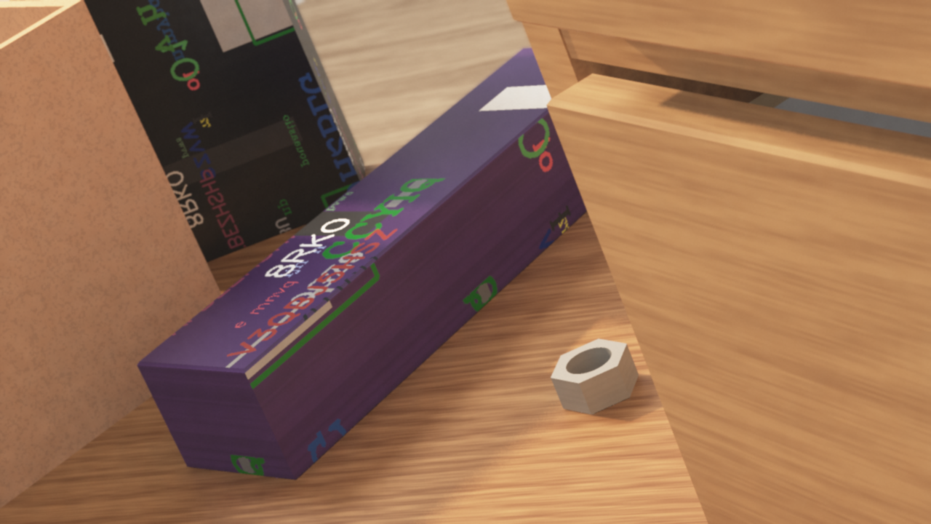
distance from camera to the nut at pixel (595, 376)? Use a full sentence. The distance between the lens and the nut at pixel (595, 376) is 578 mm.
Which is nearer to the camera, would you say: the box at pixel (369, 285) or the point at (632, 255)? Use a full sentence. Measured from the camera, the closer of the box at pixel (369, 285) and the point at (632, 255) is the point at (632, 255).
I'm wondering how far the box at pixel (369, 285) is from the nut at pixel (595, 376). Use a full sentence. The segment joining the nut at pixel (595, 376) and the box at pixel (369, 285) has a length of 83 mm.
